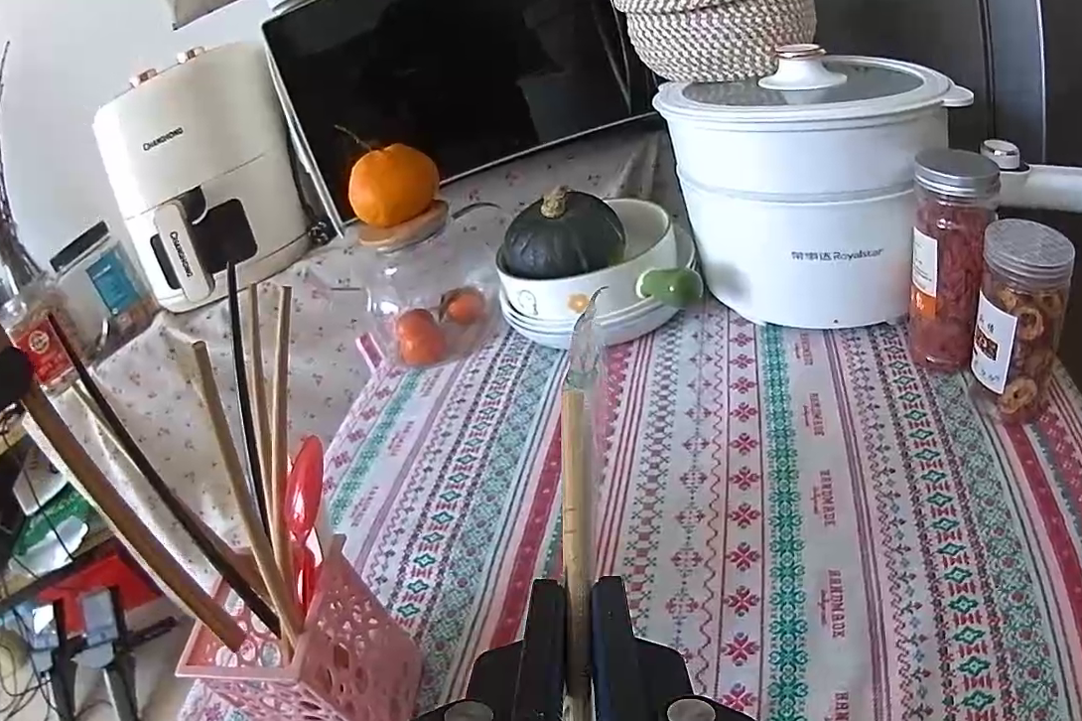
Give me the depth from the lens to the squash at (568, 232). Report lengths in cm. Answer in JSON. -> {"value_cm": 45.0}
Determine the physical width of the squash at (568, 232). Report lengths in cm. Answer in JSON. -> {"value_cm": 9.4}
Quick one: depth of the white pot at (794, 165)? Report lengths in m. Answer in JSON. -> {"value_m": 0.338}
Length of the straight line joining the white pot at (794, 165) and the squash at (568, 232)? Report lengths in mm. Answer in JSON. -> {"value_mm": 182}
